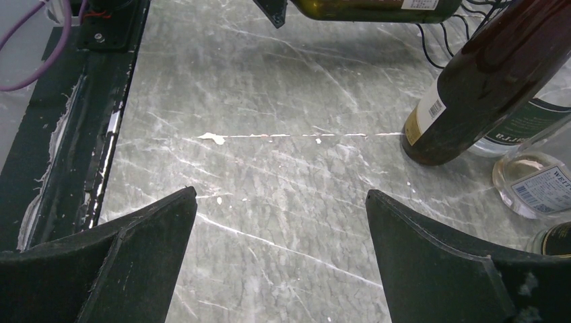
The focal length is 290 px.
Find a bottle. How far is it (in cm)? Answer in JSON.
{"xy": [512, 56], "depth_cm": 21.5}
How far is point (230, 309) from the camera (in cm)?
29.2
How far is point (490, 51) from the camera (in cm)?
22.6
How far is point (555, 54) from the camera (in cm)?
20.4
